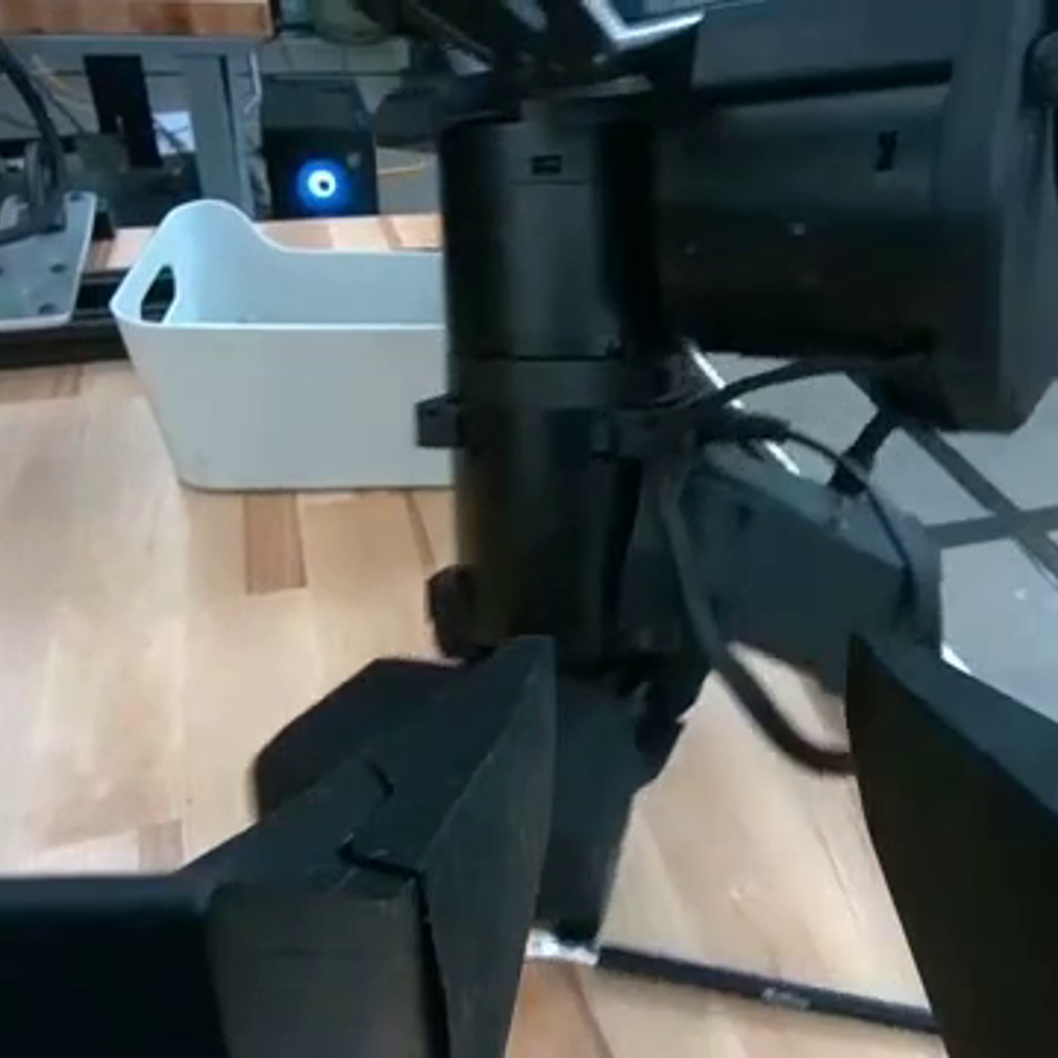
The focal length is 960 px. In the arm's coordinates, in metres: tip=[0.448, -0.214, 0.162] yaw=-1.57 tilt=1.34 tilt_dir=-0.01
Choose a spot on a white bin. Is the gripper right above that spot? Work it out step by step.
White bin: pixel (292, 354)
Going straight down, the gripper lands: below the picture
Offset right in the picture ≈ -0.140 m
Offset up in the picture ≈ 0.262 m
Picture right, in the arm's axes = (cos(yaw), sin(yaw)) = (cos(-1.57), sin(-1.57)) = (0.001, -1.000)
Picture up, in the arm's axes = (-sin(yaw), cos(yaw)) = (1.000, 0.001)
Move = offset right × picture right + offset up × picture up = -0.140 × (0.001, -1.000) + 0.262 × (1.000, 0.001) = (0.262, 0.140) m
Target = tip + move = (0.448, -0.214) + (0.262, 0.140) = (0.710, -0.074) m
Distance to move = √(0.262² + 0.140²) = 0.297 m
Lined up (within 0.02 m)? 0.297 ≥ 0.02, so no
